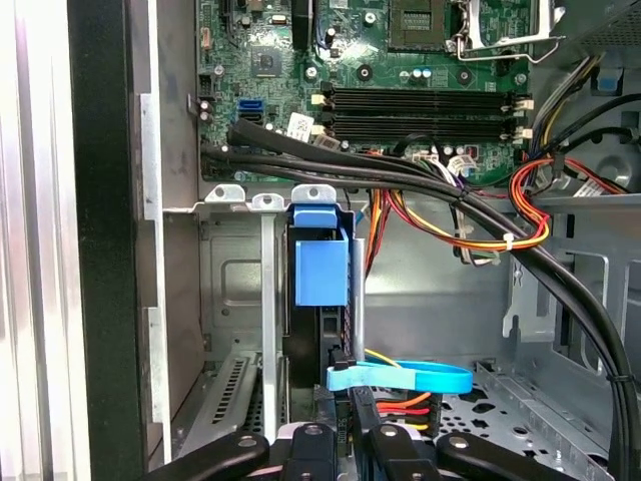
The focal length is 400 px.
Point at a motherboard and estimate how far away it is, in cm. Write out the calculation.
Pixel: (366, 67)
Edges: (198, 51), (514, 98)
Span in pixels = √((514 − 198)² + (98 − 51)²) = 319 px
Actual span ≈ 23.0 cm
Depth = focal length × actual span ÷ span in pixels = 400 × 23.0 ÷ 319 = 28.8 cm
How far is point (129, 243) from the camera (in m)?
0.136
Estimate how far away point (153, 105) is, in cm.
14.0
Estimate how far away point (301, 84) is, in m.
0.286
